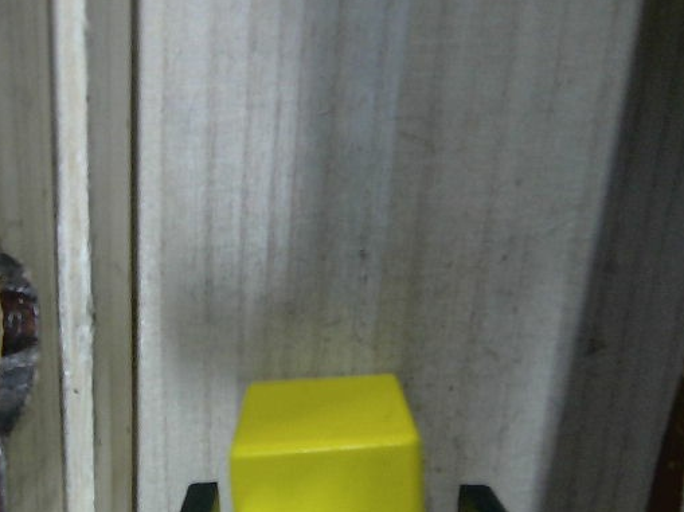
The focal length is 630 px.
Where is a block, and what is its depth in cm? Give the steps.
Position in the image: (325, 468)
Opposite edges: (232, 506), (423, 494)
Apparent size = √((423 - 232)² + (506 - 494)²) = 191 px
Real size ≈ 4.9 cm
Depth = focal length · real size / apparent size = 630 · 4.9 / 191 = 16.2 cm
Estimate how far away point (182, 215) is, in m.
0.193
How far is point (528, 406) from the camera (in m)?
0.204
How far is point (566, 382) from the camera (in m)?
0.202
